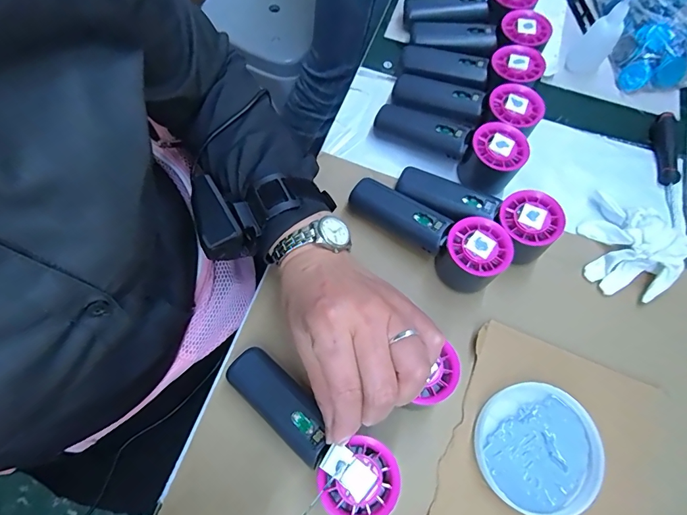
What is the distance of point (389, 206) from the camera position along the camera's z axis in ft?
1.29

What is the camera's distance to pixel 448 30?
0.50m

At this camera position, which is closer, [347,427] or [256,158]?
[347,427]

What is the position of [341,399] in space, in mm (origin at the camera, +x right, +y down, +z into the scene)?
(-1, 85, 243)

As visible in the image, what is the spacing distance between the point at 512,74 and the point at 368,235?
234 mm

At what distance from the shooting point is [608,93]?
1.678 feet

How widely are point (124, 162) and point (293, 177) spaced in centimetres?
13.7

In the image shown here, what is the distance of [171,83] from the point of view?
30.2cm

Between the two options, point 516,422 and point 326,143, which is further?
point 326,143

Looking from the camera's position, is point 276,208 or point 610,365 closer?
point 276,208

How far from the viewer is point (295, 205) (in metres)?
0.32

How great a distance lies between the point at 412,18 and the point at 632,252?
1.212 ft

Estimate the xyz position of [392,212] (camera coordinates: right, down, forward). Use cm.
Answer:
(4.6, -4.2, 38.9)

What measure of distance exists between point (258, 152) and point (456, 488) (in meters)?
0.32

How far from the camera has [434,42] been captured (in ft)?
1.63

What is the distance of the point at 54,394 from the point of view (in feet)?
0.72

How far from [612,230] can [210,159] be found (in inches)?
15.35

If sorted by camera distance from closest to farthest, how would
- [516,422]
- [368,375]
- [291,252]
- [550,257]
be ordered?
[368,375]
[291,252]
[516,422]
[550,257]

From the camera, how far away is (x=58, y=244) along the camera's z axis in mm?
199

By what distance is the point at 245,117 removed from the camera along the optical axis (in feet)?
1.13

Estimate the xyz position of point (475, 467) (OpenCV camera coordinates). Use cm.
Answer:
(10.9, 17.3, 33.2)

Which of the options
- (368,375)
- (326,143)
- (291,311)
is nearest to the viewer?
(368,375)

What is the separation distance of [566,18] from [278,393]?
62.6cm
